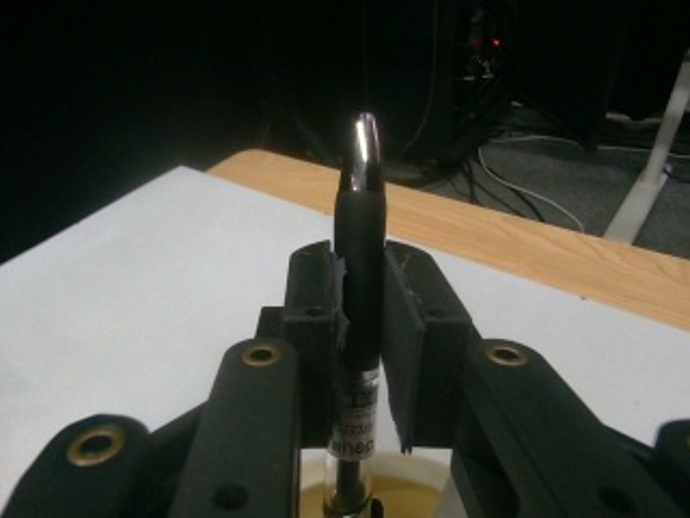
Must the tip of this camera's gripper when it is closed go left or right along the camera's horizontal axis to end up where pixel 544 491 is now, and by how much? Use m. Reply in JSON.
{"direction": "right", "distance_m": 0.021}

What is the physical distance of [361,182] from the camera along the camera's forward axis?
3.72 inches

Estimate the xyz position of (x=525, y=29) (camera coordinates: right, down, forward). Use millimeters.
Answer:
(662, -850, 1776)

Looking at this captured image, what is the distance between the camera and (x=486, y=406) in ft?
0.217

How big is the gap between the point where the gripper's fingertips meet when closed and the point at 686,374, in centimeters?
22.5

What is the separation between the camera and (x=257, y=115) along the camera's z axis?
4.754 ft

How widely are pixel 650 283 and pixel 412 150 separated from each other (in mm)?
1266

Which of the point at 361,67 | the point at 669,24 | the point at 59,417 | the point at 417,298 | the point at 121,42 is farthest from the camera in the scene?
the point at 669,24

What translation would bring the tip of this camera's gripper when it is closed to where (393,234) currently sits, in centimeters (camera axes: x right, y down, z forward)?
(4.0, -2.7, 28.5)

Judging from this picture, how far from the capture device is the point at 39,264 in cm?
37.3

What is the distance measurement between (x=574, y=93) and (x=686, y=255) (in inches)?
23.91

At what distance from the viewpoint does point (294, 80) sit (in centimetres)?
144.4

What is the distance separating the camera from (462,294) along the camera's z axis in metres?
0.307

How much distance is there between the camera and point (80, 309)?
1.061 ft

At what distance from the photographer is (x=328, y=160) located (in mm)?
1542

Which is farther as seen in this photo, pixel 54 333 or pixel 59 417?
pixel 54 333

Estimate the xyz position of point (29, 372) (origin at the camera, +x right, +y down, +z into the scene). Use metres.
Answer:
(-0.200, 0.072, 0.281)

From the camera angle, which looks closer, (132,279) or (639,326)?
(639,326)

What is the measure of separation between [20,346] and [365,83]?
4.173 ft

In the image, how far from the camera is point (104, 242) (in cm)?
39.0

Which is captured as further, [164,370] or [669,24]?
[669,24]

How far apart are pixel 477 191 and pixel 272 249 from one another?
1345 millimetres

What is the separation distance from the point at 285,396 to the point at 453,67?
1522 mm

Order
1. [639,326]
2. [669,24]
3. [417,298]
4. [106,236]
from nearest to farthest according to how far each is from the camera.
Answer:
1. [417,298]
2. [639,326]
3. [106,236]
4. [669,24]

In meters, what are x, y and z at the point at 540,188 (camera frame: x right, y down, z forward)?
(0.630, -0.228, 1.570)

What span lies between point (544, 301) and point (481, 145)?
5.432 ft

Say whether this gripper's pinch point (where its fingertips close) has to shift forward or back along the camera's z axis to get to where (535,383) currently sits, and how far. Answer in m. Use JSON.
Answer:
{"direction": "back", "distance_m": 0.046}
